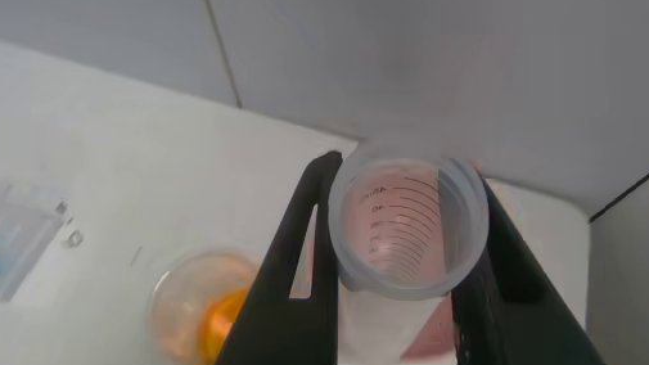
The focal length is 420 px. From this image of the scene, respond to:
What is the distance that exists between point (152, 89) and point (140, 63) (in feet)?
0.113

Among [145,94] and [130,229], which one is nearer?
[130,229]

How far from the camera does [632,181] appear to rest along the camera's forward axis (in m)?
0.358

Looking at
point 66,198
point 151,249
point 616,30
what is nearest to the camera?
point 616,30

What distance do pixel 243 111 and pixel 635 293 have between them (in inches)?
17.50

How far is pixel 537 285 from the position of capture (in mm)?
75

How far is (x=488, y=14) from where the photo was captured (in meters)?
0.275

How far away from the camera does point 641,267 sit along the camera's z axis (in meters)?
0.375

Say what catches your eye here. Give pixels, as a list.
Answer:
- clear tube [408,229]

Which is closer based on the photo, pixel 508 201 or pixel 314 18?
pixel 314 18

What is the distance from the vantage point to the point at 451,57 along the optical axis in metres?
0.315

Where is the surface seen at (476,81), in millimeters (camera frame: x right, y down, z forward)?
(122, -81, 327)

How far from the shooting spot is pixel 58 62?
1.716 feet

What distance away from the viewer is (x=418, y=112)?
382 millimetres

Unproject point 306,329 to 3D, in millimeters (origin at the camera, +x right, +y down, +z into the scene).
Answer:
(-3, 24, 69)

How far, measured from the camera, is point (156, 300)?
1.237 feet

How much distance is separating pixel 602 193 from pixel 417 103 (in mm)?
205

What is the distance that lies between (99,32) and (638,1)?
0.474 metres
